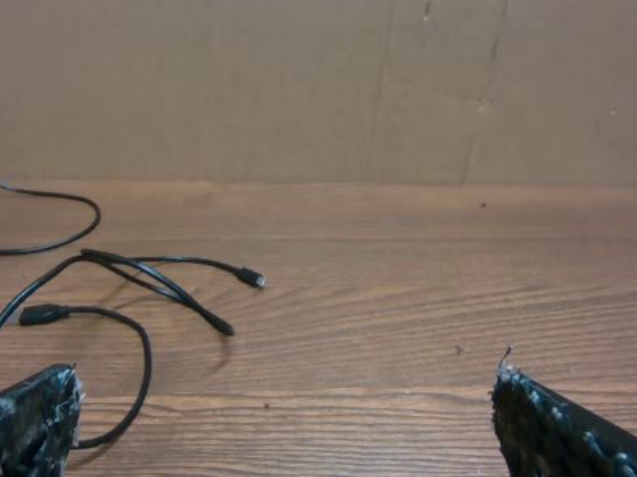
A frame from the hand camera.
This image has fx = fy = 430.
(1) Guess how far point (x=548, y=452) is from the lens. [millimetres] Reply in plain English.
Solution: About 80 mm from the camera.
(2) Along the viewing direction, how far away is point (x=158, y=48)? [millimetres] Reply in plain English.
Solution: Depth: 521 mm.
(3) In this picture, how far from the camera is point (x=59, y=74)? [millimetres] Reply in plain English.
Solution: It's about 520 mm away.
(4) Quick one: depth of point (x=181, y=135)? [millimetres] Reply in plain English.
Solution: 575 mm, roughly.
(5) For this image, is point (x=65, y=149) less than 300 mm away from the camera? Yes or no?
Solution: No
